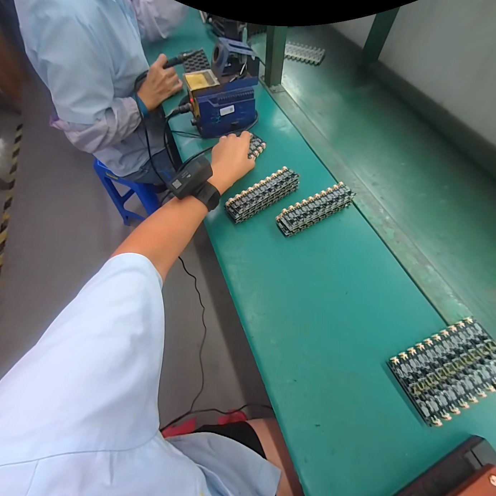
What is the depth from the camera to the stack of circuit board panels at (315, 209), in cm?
43.9
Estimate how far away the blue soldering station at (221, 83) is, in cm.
51.9
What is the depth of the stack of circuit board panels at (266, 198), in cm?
45.4
